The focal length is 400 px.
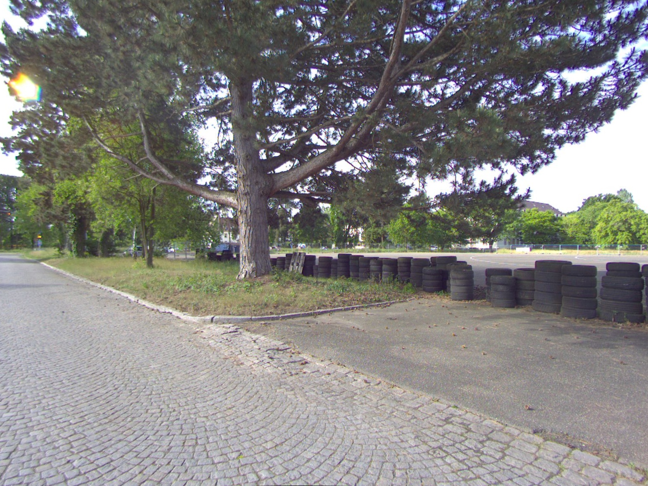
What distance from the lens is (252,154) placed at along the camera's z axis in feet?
40.0

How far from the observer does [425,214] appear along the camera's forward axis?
14616 mm

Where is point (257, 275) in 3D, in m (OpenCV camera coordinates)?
(-1.98, 0.94, 11.75)

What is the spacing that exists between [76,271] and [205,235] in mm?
7821

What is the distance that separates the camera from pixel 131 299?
11372 mm

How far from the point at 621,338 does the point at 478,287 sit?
22.5 feet

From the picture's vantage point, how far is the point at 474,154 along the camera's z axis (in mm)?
6595

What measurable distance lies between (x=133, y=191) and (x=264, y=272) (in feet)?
40.4

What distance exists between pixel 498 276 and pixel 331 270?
889 cm

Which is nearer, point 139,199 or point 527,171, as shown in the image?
point 527,171

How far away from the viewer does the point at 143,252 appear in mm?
21068

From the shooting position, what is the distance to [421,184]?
326 inches

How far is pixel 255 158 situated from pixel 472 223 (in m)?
7.09

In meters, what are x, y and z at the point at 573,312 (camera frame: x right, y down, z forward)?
(5.33, 1.42, 8.83)

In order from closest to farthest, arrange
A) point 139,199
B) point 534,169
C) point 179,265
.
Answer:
point 534,169 → point 179,265 → point 139,199

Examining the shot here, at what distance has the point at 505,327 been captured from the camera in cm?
734

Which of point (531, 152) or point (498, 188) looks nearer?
point (531, 152)

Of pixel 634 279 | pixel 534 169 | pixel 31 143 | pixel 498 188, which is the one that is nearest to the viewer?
pixel 634 279

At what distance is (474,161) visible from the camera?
7.70m

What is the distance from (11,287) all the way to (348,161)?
12.7m

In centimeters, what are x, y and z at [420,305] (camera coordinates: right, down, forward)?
(236, 148, 992)

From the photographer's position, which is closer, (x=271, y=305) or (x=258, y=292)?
(x=271, y=305)

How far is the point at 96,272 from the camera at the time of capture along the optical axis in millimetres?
18046
